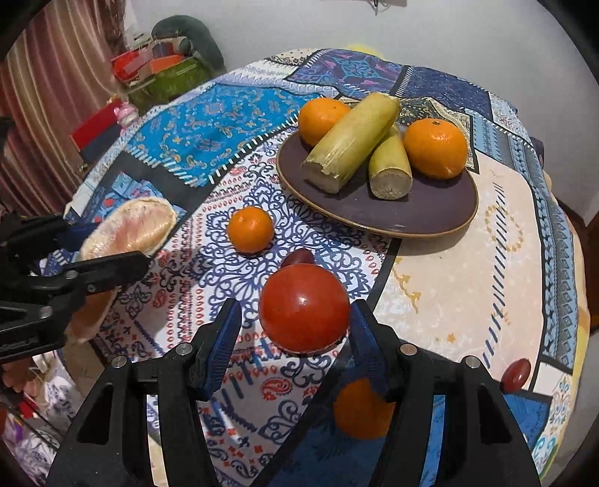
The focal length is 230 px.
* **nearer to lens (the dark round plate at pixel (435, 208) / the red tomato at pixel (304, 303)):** the red tomato
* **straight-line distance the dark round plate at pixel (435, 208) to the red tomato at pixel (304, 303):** 5.5 inches
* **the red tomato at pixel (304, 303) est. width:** 1.8 inches
